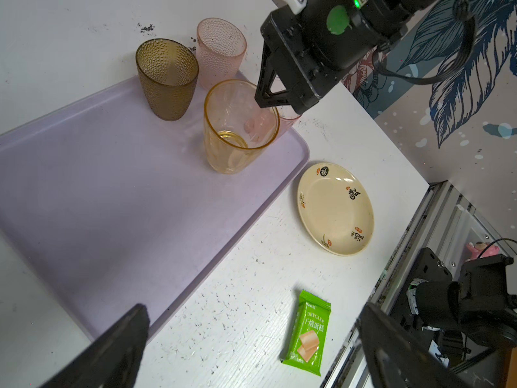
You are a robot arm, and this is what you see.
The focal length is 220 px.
Query: For the brown dimpled translucent plastic tumbler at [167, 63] to be deleted by the crop, which half of the frame should be trimmed off, right or left?
Result: Left.
Query: If a wipe transition reveals the image starting from the right edge, is the gripper revealed before or after the brown dimpled translucent plastic tumbler?
Result: Before.
Query: To slide the lilac tray at [98, 188] away from the centre of the photo, which side of it should I push, left or right?
Result: Right.
